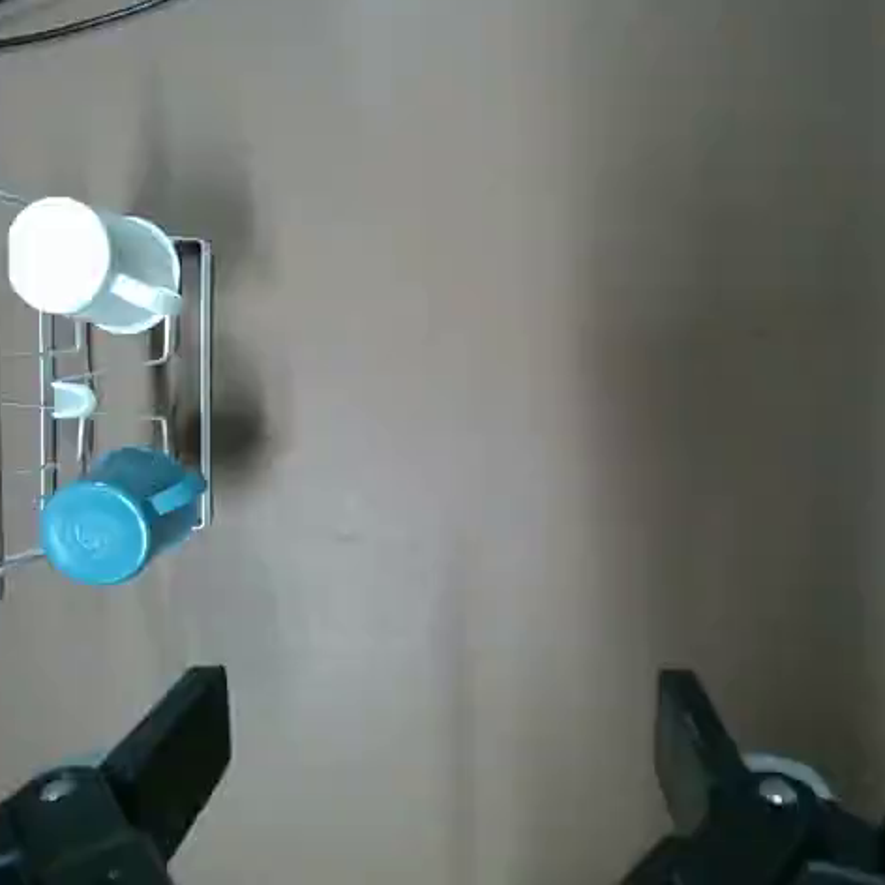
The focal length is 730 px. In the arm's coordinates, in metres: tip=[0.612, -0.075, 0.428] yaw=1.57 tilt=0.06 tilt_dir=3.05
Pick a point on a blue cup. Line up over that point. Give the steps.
Blue cup: at (134, 509)
Where the gripper would land: (481, 470)
Error right in the picture ~ -0.199 m
Error up in the picture ~ -0.005 m
Picture right, in the arm's axes = (cos(yaw), sin(yaw)) = (cos(1.57), sin(1.57)) = (0.001, 1.000)
Picture up, in the arm's axes = (-sin(yaw), cos(yaw)) = (-1.000, 0.001)
Move = error right * picture right + error up * picture up = -0.199 * (0.001, 1.000) + (-0.005) * (-1.000, 0.001) = (0.005, -0.199) m
New position = tip + move = (0.612, -0.075) + (0.005, -0.199) = (0.617, -0.274) m
Distance to move = sqrt(0.005**2 + (-0.199)**2) = 0.199 m
Lined up to begin with (within 0.02 m)? 0.199 >= 0.02, so no
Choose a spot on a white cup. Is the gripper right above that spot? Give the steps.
White cup: at (100, 267)
Where the gripper would land: (481, 470)
Error right in the picture ~ -0.212 m
Error up in the picture ~ 0.134 m
Picture right, in the arm's axes = (cos(yaw), sin(yaw)) = (cos(1.57), sin(1.57)) = (0.001, 1.000)
Picture up, in the arm's axes = (-sin(yaw), cos(yaw)) = (-1.000, 0.001)
Move = error right * picture right + error up * picture up = -0.212 * (0.001, 1.000) + 0.134 * (-1.000, 0.001) = (-0.134, -0.212) m
New position = tip + move = (0.612, -0.075) + (-0.134, -0.212) = (0.478, -0.287) m
Distance to move = sqrt((-0.134)**2 + (-0.212)**2) = 0.251 m
Lined up (within 0.02 m)? 0.251 >= 0.02, so no
